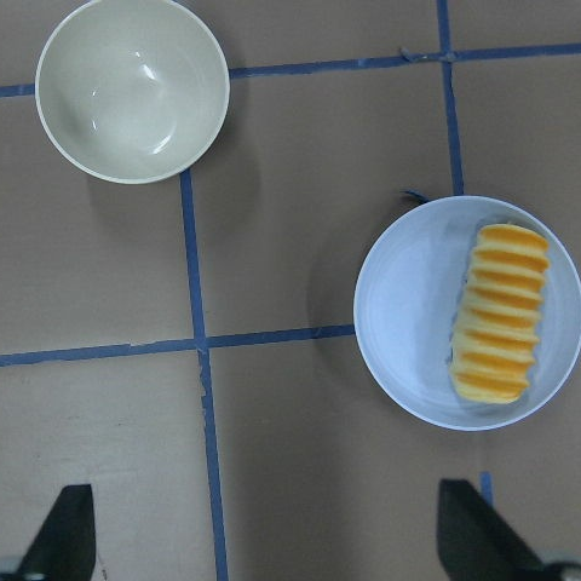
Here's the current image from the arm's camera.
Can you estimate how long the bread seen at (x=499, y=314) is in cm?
14.8
